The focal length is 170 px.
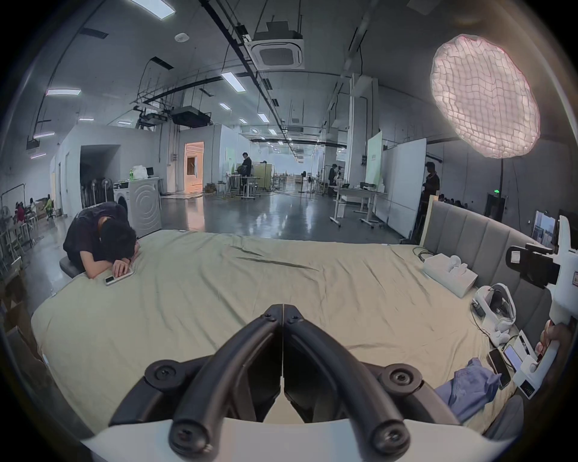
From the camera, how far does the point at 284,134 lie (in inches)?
256.82

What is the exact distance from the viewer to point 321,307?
0.493 metres

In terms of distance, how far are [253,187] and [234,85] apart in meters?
3.497

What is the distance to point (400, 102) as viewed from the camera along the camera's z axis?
4564 mm

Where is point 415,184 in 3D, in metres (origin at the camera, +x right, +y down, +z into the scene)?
(2.146, -0.808, 2.320)

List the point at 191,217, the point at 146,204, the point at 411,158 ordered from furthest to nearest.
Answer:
the point at 191,217
the point at 411,158
the point at 146,204

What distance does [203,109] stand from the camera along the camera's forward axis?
5.296m

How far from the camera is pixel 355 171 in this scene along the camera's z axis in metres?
5.422

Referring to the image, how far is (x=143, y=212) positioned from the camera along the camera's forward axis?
1871mm

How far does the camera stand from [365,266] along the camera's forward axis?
0.750m

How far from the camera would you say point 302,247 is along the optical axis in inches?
36.87

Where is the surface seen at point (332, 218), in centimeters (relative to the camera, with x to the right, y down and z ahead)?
(90.3, -27.6, 348.6)

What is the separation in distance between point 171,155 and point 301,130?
5.771m

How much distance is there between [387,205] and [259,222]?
283.4 centimetres

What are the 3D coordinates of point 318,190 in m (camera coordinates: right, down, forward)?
(1.197, -1.670, 6.677)

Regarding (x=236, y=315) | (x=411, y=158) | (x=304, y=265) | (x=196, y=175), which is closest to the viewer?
(x=236, y=315)

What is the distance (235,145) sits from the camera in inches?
264.68

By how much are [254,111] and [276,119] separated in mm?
1051

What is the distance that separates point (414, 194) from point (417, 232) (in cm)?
66.0

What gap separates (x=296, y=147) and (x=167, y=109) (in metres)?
5.726

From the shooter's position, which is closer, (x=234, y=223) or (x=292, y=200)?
(x=234, y=223)

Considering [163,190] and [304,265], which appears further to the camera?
[163,190]

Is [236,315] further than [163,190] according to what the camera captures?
No
